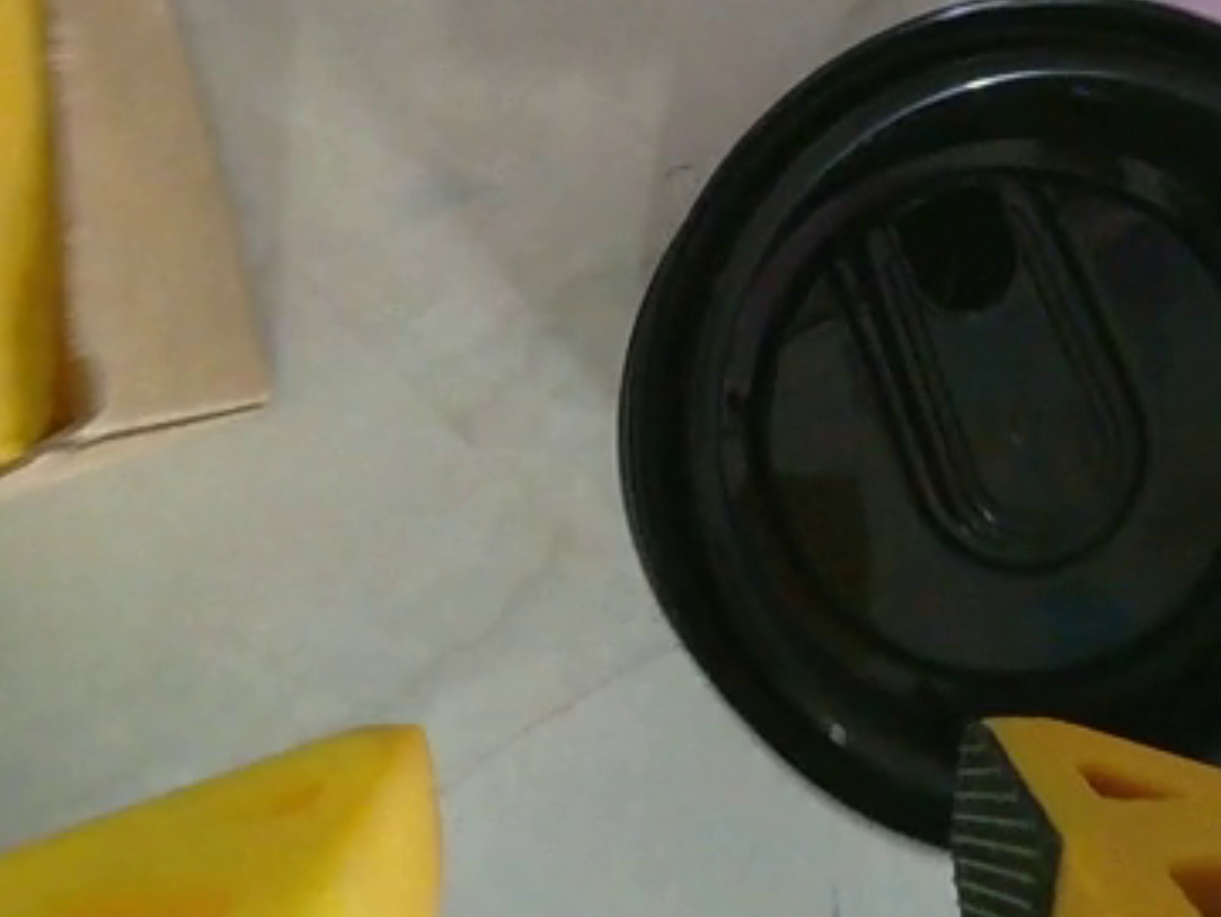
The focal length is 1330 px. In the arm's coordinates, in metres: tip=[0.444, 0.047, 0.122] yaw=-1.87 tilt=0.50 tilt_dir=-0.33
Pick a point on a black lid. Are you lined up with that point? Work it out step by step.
Black lid: pixel (1053, 377)
Where the gripper would land: (693, 643)
Gap right in the picture ≈ 0.044 m
Gap up in the picture ≈ 0.027 m
Picture right, in the arm's axes = (cos(yaw), sin(yaw)) = (cos(-1.87), sin(-1.87)) = (-0.295, -0.956)
Picture up, in the arm's axes = (-sin(yaw), cos(yaw)) = (0.956, -0.295)
Move = gap right × picture right + gap up × picture up = 0.044 × (-0.295, -0.956) + 0.027 × (0.956, -0.295) = (0.013, -0.050) m
Goal = tip + move = (0.444, 0.047) + (0.013, -0.050) = (0.457, -0.003) m
Distance to move = √(0.013² + (-0.050)²) = 0.052 m
Lined up (within 0.02 m)? 0.052 ≥ 0.02, so no
